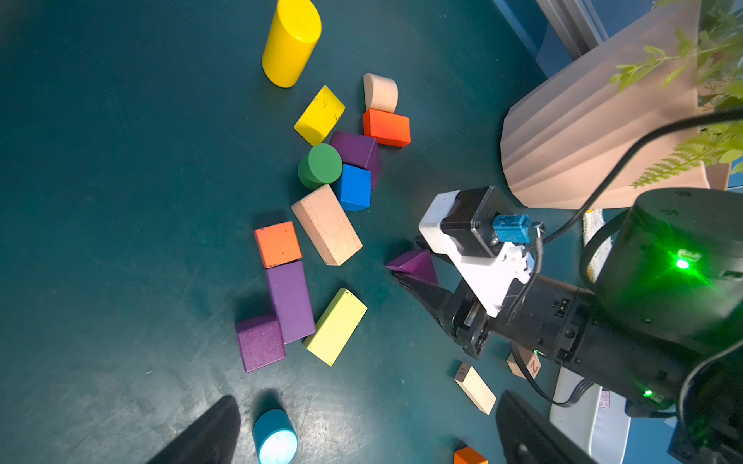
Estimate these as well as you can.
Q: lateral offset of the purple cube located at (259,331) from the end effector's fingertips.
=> 7.8 cm to the left
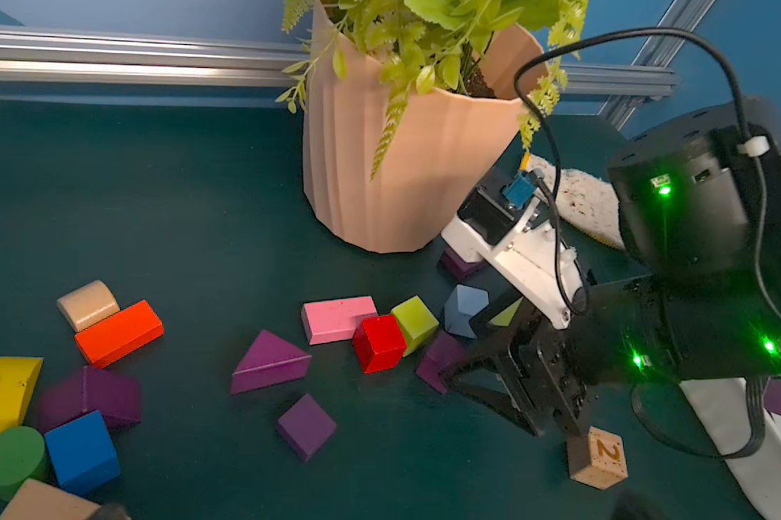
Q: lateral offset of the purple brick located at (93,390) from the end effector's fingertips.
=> 16.4 cm to the left
